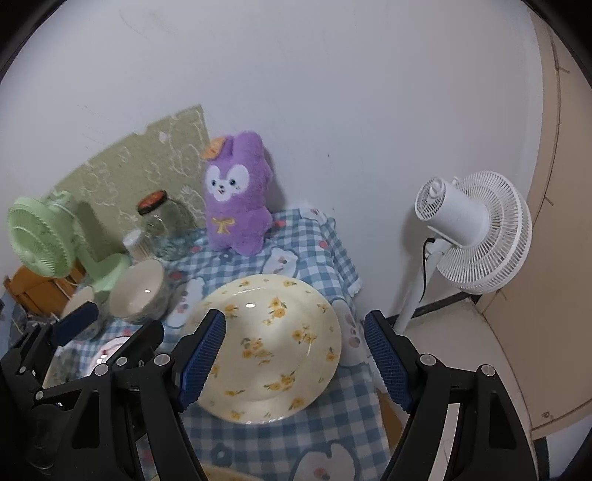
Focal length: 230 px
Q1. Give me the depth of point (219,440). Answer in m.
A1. Seen from the camera, point (219,440) lies at a depth of 0.186 metres.

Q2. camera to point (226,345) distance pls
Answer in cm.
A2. The camera is separated from point (226,345) by 27.8 centimetres.

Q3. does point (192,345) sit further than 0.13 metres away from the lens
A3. nope

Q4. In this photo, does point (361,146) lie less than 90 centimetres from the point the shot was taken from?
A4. yep

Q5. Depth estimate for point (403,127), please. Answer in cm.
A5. The estimated depth of point (403,127) from the camera is 40.6 centimetres.

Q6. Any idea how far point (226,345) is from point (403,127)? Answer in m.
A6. The distance separating point (226,345) and point (403,127) is roughly 0.535 metres.

